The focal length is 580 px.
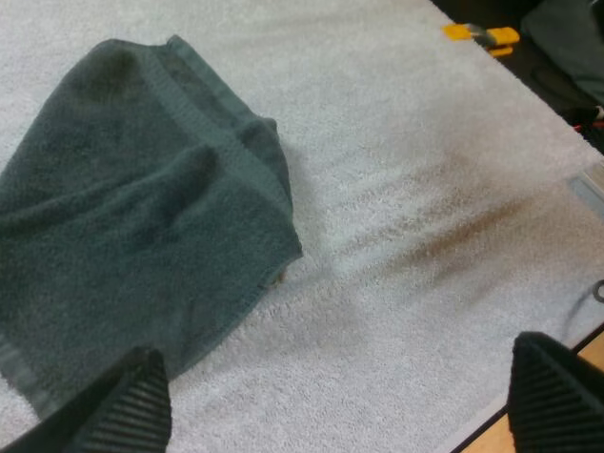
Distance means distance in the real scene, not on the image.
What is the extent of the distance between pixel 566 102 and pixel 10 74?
1.057 metres

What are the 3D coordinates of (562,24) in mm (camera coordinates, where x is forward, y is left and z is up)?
(1252, -560, 434)

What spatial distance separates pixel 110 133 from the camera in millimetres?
482

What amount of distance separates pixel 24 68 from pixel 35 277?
0.702 ft

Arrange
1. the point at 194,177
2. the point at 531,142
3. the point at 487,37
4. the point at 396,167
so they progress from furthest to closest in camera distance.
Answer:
the point at 487,37, the point at 531,142, the point at 396,167, the point at 194,177

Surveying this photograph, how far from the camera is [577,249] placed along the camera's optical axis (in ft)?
1.775

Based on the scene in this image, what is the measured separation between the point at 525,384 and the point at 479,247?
43.3 centimetres

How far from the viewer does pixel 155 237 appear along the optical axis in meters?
0.427

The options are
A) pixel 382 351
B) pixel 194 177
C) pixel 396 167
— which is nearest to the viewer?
pixel 382 351

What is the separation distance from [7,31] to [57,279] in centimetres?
27.0

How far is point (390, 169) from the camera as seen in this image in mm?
543

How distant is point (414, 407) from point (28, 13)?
0.487 m

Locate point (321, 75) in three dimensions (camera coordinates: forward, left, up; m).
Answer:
(0.608, -0.020, 0.157)

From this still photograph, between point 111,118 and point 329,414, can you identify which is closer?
point 329,414

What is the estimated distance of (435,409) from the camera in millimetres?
400

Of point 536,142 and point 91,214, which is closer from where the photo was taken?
point 91,214

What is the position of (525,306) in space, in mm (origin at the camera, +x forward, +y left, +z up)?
(480, -186, -67)

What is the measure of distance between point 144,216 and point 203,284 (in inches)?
2.87

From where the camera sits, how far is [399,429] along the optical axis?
0.384m

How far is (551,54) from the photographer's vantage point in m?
1.284

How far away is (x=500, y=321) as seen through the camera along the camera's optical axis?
46.4cm

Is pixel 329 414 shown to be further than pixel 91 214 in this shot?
No

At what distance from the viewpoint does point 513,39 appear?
2.639 ft
